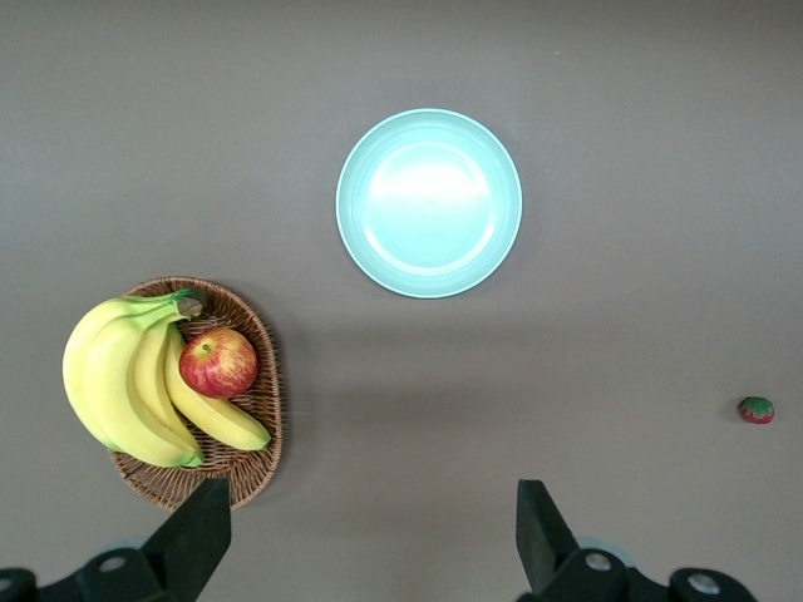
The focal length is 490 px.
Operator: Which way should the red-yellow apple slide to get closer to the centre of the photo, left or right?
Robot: right
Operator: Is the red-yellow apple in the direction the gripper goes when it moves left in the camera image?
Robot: yes
